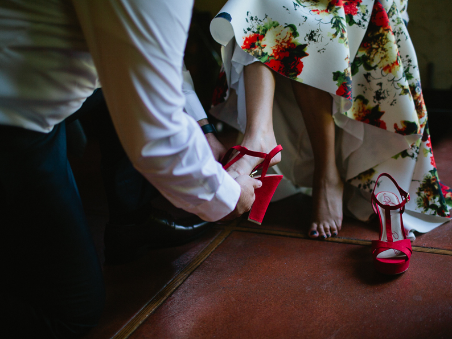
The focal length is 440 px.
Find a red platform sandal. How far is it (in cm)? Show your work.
Pixel: (390, 231)
Endpoints: (387, 173), (393, 273)
Size in the image = √((393 - 387)² + (273 - 173)²) = 100 px
Actual size ≈ 25.0 cm
Distance from the camera = focal length × actual size / size in the image = 440 × 25.0 / 100 = 110.0 cm
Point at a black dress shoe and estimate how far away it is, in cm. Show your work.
Pixel: (149, 236)
Endpoints: (105, 247), (212, 222)
Size in the image = √((212 - 105)² + (247 - 222)²) = 110 px
Actual size ≈ 27.8 cm
Distance from the camera = focal length × actual size / size in the image = 440 × 27.8 / 110 = 111.2 cm
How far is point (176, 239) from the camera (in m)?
1.175
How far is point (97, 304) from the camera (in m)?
0.893
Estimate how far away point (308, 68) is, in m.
1.162
